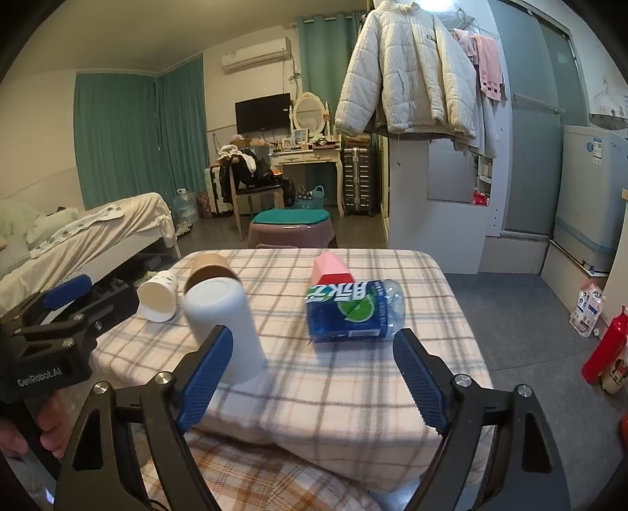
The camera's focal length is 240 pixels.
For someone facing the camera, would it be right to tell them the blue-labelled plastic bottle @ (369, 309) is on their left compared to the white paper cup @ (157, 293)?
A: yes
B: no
A: yes
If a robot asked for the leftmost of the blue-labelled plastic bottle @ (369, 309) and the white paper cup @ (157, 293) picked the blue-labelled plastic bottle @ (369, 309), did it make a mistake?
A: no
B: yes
B: yes
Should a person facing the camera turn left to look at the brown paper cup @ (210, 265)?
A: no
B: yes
A: no
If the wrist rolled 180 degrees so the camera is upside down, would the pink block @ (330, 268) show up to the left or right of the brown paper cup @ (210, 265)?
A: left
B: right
A: left
